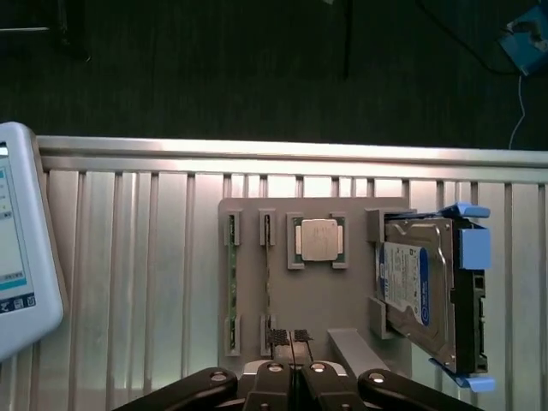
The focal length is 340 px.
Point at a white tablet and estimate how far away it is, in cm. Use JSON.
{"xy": [21, 248], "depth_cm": 32.3}
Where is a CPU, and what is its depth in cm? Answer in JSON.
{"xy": [318, 239], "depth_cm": 35.0}
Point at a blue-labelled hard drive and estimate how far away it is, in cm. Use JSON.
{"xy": [415, 287], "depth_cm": 26.6}
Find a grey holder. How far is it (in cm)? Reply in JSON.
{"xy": [338, 300], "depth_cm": 36.1}
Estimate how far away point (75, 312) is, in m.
0.358
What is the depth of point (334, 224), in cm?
35.1
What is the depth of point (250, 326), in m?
0.355
